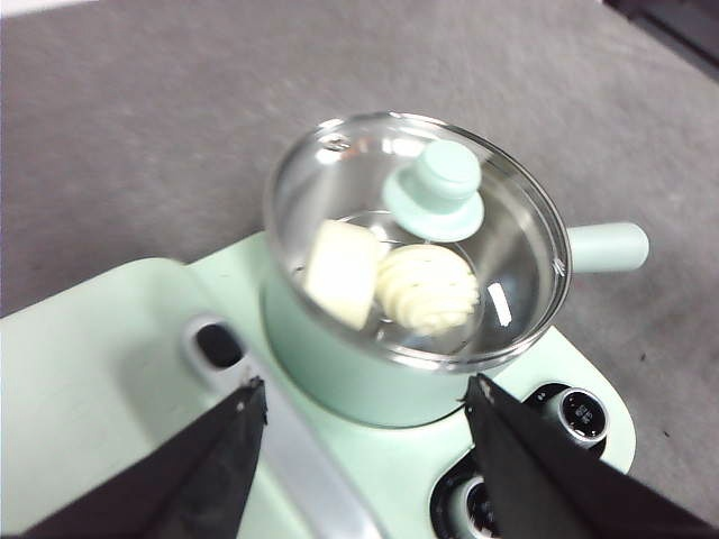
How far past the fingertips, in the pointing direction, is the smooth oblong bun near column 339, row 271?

The smooth oblong bun near column 339, row 271 is 14.0 centimetres ahead.

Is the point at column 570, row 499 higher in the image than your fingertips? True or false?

False.

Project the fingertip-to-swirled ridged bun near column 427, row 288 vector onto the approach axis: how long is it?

About 14.5 centimetres along the axis.

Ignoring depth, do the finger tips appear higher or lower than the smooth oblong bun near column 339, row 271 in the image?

In the image, the finger tips appear lower than the smooth oblong bun near column 339, row 271.

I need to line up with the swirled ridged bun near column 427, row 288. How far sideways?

From here, 3.1 centimetres to the right.

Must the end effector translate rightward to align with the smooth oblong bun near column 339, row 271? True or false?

False

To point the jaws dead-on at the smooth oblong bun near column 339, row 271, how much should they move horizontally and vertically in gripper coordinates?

You'd move 1.5 centimetres to the left and 2.1 centimetres down.

